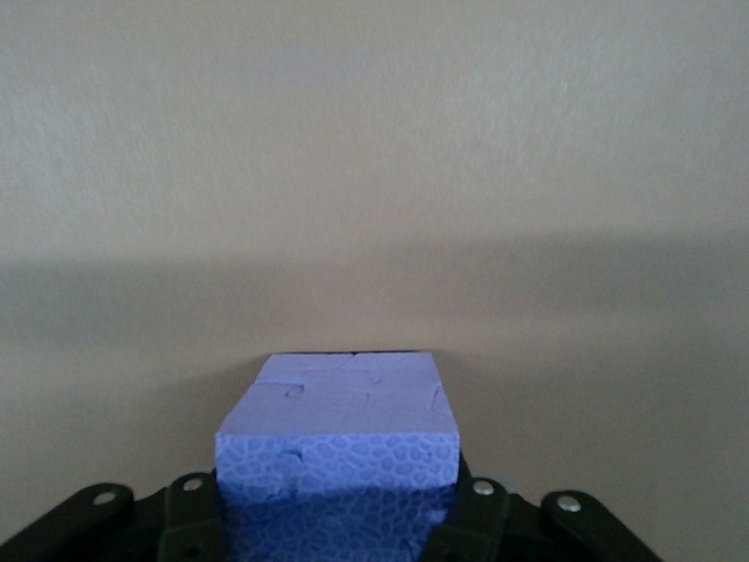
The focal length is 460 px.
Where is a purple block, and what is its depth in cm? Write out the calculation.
Location: (339, 447)
Opposite edges: (217, 457), (458, 457)
Apparent size = 458 - 217 = 241 px
True size ≈ 5.7 cm
Depth = focal length * true size / apparent size = 460 * 5.7 / 241 = 10.9 cm
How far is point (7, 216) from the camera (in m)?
0.155
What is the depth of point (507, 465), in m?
0.185
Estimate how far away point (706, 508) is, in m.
0.196
